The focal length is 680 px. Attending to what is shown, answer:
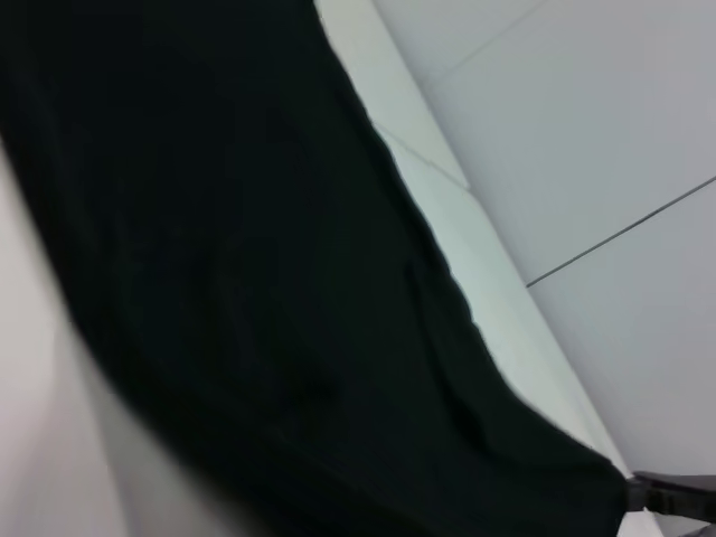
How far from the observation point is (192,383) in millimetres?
274

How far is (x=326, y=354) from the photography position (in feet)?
1.228

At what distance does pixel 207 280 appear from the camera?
0.325 meters

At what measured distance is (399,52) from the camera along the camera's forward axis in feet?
3.846

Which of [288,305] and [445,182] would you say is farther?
[445,182]

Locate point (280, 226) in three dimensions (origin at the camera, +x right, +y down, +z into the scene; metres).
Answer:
(-0.043, -0.028, 0.416)

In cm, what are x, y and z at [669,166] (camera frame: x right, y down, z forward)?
(43.8, -14.6, 94.6)

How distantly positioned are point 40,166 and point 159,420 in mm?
113

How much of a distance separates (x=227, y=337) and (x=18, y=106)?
130mm

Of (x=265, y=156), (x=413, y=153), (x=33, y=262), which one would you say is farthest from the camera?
(x=413, y=153)

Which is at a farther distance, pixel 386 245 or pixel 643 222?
pixel 643 222

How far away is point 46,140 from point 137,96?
90mm

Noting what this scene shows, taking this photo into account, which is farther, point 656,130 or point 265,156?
point 656,130

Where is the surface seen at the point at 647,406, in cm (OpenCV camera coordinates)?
(39.9, 18.1, 92.6)

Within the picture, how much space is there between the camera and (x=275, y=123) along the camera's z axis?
0.488m

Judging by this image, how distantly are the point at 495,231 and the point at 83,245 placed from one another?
0.849 metres

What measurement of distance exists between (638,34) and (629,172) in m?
0.202

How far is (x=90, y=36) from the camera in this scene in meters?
0.359

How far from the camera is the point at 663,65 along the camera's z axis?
0.964 meters

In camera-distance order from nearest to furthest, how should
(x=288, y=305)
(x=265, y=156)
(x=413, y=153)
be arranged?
(x=288, y=305) → (x=265, y=156) → (x=413, y=153)

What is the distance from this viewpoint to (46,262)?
0.834ft

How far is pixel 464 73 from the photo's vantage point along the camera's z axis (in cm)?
110.8

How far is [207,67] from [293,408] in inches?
9.53
